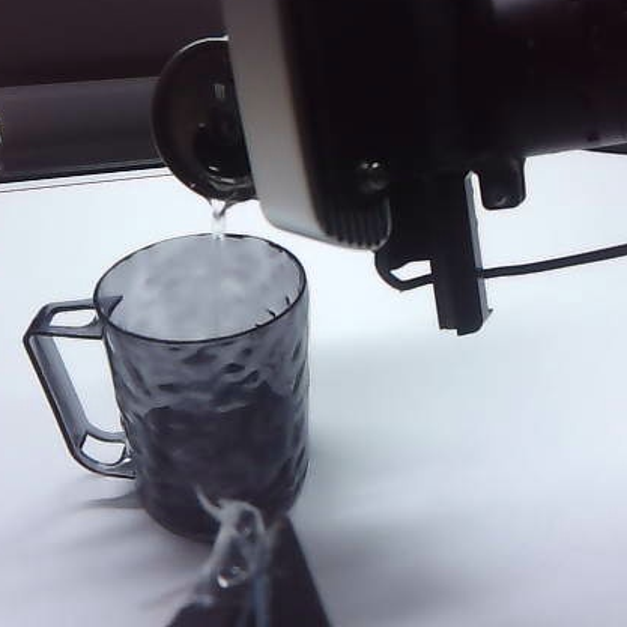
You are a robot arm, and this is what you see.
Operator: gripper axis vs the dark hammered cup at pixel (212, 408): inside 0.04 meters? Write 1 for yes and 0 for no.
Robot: 0
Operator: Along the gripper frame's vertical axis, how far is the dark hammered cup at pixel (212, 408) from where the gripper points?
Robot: Go 0.076 meters down.
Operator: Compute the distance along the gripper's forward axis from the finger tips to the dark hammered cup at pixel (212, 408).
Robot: Something like 0.117 meters.
